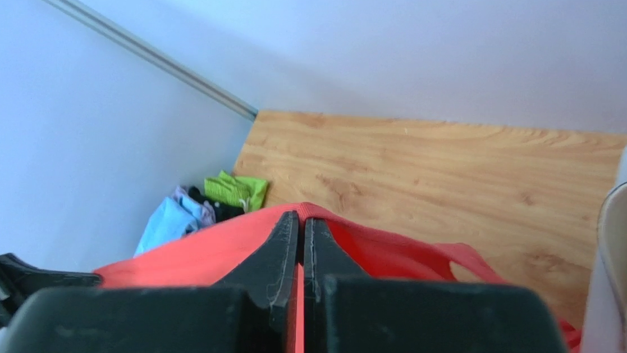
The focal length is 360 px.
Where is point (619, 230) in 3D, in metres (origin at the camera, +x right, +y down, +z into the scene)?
(0.200, 0.035, 0.242)

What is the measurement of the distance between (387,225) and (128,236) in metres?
0.674

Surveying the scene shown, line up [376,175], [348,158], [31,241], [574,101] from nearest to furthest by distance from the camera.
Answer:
[574,101] < [376,175] < [348,158] < [31,241]

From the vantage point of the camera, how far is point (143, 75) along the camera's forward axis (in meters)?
0.842

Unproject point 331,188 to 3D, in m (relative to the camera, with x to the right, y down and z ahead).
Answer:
(0.032, 0.021, 0.657)

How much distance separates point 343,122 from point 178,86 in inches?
17.89

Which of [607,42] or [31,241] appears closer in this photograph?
[607,42]

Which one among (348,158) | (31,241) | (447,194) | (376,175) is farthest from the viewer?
(31,241)

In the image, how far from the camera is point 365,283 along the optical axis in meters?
0.034

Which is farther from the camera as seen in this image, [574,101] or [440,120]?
[440,120]

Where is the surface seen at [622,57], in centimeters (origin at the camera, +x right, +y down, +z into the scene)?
(23.3, -9.0, 27.8)

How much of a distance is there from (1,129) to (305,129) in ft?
2.037

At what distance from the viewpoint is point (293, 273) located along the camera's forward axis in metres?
0.082

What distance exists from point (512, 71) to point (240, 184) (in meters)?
0.625

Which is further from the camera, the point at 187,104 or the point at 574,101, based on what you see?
the point at 187,104

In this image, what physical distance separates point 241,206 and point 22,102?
49.7 cm

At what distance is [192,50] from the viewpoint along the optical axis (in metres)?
0.709

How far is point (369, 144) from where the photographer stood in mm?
630

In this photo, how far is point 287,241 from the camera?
0.337 ft

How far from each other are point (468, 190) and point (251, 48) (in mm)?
385

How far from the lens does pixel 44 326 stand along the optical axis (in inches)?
1.21

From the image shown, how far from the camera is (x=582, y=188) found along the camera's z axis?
384 mm

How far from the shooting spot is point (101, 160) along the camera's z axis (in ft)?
2.696
